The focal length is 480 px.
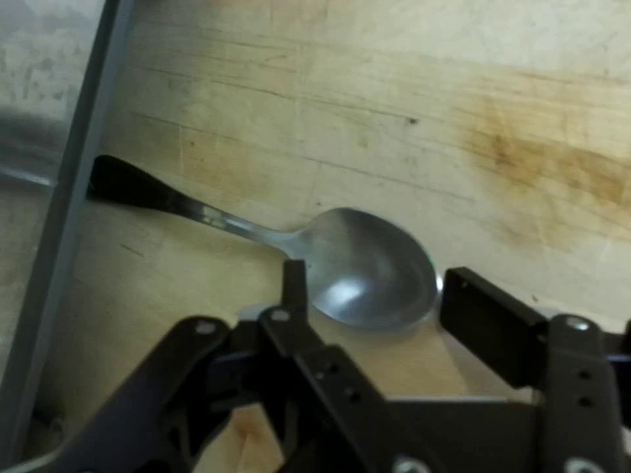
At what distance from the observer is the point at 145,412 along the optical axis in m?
0.09

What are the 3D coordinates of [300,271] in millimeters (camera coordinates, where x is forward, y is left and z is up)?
(152, 5, -11)

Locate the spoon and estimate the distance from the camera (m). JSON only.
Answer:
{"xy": [330, 256], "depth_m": 0.188}

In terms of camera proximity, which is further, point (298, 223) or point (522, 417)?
point (298, 223)

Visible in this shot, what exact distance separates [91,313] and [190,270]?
0.228 ft

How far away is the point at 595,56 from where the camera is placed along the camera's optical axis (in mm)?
156

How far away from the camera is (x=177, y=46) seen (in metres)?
0.23

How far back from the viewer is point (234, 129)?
0.21 metres

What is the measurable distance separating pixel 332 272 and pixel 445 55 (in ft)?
0.29

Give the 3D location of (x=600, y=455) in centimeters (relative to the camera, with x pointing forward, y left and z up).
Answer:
(7.4, -4.2, -3.2)

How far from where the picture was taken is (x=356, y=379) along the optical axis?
0.09 meters

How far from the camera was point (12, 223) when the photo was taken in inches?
6.60

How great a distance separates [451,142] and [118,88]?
17.5 centimetres

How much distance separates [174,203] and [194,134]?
0.111 ft

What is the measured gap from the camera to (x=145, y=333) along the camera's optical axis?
23.1cm

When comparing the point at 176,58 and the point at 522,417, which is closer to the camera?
the point at 522,417

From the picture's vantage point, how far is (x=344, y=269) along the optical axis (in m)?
0.18

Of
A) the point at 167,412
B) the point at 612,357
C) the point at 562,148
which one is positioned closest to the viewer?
the point at 167,412
